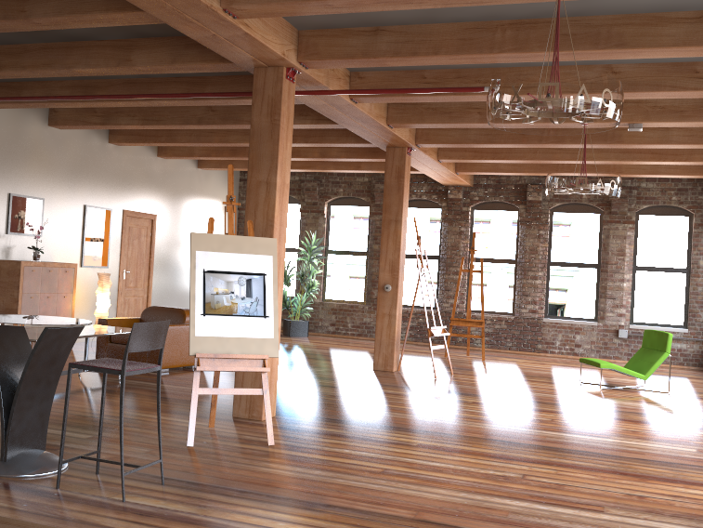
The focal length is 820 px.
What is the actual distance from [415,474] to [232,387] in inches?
148

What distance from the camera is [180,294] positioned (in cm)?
1524

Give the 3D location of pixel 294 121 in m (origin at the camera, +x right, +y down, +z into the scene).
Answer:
(-0.71, -1.78, 10.24)

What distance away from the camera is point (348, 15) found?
660cm

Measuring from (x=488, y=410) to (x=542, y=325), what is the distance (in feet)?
23.7

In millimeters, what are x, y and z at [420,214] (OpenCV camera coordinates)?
(1353, -985, 16368)

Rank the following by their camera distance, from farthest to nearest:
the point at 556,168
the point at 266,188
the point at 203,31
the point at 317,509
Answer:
the point at 556,168 > the point at 266,188 > the point at 203,31 > the point at 317,509

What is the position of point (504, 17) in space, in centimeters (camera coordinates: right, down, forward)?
(119, -193, 647)

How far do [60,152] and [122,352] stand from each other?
11.6 ft

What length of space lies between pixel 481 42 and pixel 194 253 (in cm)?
282

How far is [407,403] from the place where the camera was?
8.60 metres

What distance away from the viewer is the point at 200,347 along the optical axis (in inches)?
240

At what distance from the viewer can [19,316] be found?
5.21 metres

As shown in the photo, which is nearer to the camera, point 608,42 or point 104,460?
point 104,460

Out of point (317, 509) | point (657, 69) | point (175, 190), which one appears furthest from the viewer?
point (175, 190)

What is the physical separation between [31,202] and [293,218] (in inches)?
270

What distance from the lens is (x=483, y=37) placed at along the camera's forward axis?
659cm

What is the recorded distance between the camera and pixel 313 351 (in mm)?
13316

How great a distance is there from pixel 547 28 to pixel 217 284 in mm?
3231

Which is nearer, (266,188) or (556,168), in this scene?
(266,188)

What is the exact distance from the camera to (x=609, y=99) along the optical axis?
15.7 ft

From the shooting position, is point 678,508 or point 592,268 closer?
point 678,508

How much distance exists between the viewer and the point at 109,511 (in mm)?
4284
